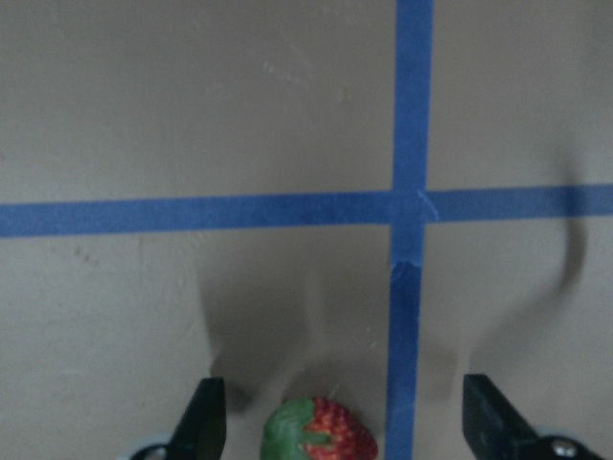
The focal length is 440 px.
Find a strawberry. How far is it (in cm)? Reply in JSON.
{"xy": [309, 428], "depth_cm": 13.2}
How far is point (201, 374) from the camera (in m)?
0.144
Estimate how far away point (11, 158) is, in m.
0.123
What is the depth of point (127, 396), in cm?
14.4
